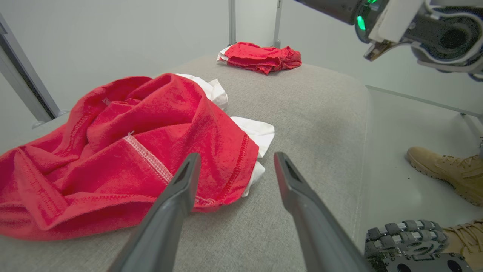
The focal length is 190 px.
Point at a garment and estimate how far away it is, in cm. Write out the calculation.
Position in the image: (264, 59)
Opposite edges: (258, 71), (260, 47)
Apparent span = √((260 - 258)² + (71 - 47)²) = 24 px
Physical span ≈ 6.0 cm
Depth = focal length × physical span / apparent span = 190 × 6.0 / 24 = 47.5 cm
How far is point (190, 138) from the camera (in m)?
0.168
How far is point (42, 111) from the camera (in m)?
0.515
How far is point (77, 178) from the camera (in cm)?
15.3
